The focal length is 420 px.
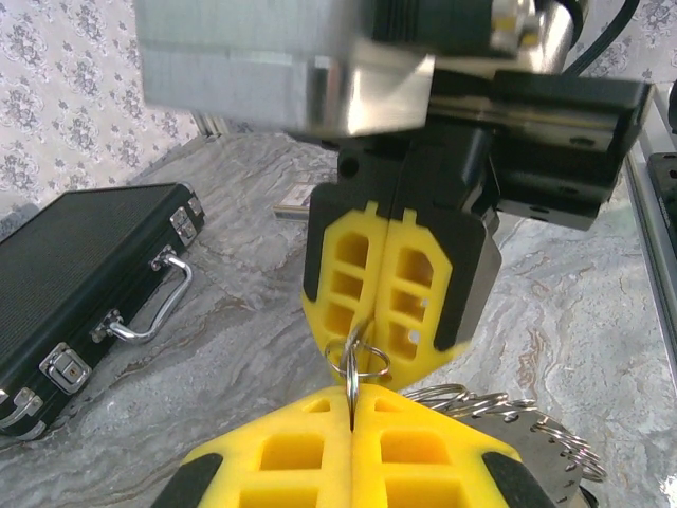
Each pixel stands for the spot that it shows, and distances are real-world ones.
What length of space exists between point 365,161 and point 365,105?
56 millimetres

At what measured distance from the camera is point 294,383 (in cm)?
31.9

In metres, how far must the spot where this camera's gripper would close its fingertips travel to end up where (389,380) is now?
0.035

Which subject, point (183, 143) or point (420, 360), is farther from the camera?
point (183, 143)

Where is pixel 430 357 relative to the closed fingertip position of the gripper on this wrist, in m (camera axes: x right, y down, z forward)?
(0.023, -0.006, 0.024)

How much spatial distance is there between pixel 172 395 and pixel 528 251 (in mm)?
329

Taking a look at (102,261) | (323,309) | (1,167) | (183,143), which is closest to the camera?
(323,309)

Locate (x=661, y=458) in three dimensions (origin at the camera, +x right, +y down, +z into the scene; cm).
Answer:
(17.6, 11.3, 22.8)

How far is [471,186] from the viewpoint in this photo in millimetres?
103

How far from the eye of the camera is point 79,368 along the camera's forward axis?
0.347m

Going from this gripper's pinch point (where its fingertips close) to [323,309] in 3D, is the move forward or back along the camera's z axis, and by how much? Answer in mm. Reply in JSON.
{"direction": "forward", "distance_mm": 38}

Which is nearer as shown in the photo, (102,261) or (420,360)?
(420,360)

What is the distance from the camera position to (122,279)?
39.8 cm

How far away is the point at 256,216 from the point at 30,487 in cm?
33.4

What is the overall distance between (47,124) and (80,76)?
98 mm

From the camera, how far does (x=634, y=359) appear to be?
274 mm

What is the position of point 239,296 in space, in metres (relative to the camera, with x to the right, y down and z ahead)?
(-0.103, 0.042, 0.412)

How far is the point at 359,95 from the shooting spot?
58mm

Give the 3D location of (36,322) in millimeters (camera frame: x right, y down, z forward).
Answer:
(-253, 56, 338)

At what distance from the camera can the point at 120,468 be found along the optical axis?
11.56 inches

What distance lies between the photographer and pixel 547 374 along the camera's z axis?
0.280m

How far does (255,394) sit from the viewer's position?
319 mm

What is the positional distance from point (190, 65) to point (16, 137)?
66.4 centimetres

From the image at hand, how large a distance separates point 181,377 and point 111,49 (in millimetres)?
604

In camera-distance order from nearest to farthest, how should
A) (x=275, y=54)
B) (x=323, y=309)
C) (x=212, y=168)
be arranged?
(x=275, y=54) → (x=323, y=309) → (x=212, y=168)

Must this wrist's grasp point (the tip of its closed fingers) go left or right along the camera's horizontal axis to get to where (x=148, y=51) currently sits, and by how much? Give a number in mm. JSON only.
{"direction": "left", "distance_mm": 33}
